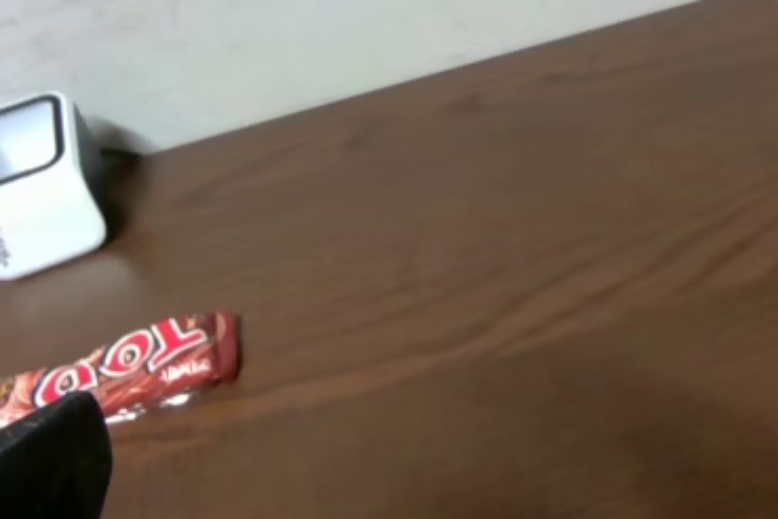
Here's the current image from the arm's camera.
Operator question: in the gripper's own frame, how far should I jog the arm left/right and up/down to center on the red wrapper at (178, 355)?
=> left 134 millimetres / down 138 millimetres
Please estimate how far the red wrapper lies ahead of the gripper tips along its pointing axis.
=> roughly 204 millimetres
